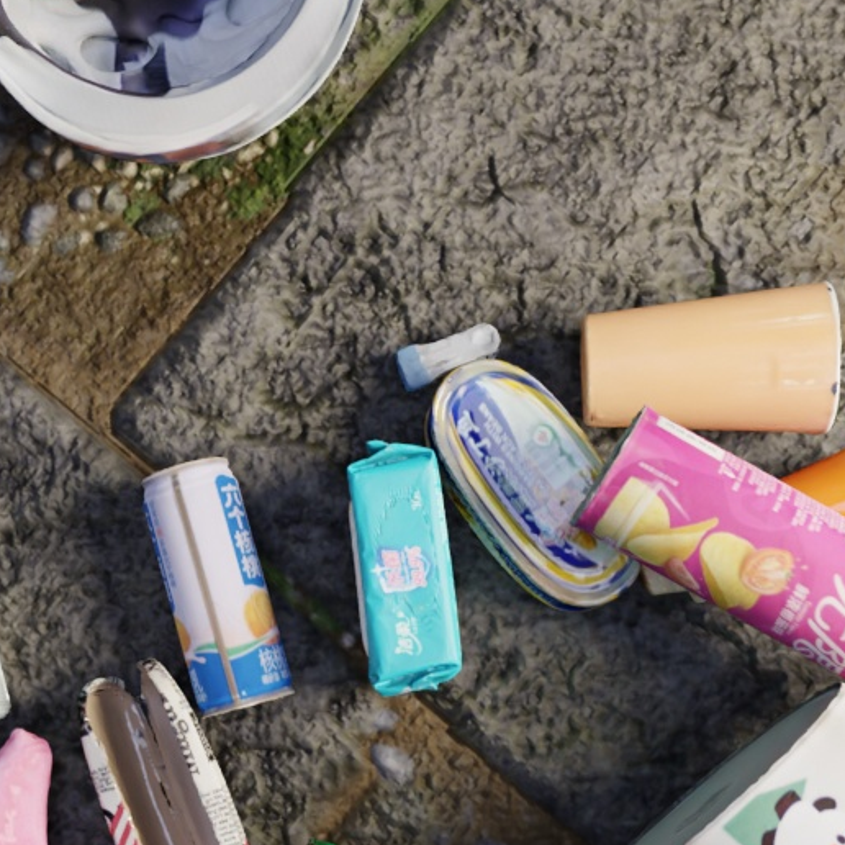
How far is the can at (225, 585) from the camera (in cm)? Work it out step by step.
Edges: (181, 463), (245, 708)
Actual size: about 13.8 cm
Size in the image = sqrt((245 - 181)^2 + (708 - 463)^2) = 253 px
Focal length: about 1500 px
Depth = focal length * actual size / size in the image = 1500 * 13.8 / 253 = 81.8 cm
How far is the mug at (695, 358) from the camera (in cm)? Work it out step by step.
Edges: (581, 358), (841, 358)
Actual size: about 13.6 cm
Size in the image = 841 - 581 = 260 px
Depth = focal length * actual size / size in the image = 1500 * 13.6 / 260 = 78.5 cm
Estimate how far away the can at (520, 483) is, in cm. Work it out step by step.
Edges: (457, 367), (609, 602)
Actual size: about 14.9 cm
Size in the image = sqrt((609 - 457)^2 + (602 - 367)^2) = 280 px
Depth = focal length * actual size / size in the image = 1500 * 14.9 / 280 = 79.8 cm
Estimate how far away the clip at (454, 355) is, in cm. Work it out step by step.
Edges: (399, 374), (501, 339)
Actual size: about 5.9 cm
Size in the image = sqrt((501 - 399)^2 + (374 - 339)^2) = 108 px
Depth = focal length * actual size / size in the image = 1500 * 5.9 / 108 = 81.9 cm
